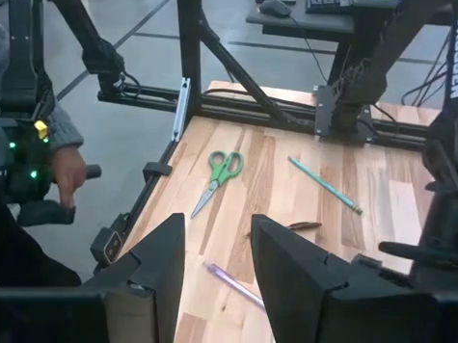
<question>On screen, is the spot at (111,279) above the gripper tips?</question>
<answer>no</answer>
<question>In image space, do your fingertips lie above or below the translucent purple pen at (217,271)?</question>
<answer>above</answer>
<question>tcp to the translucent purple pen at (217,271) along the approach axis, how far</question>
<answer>326 millimetres</answer>
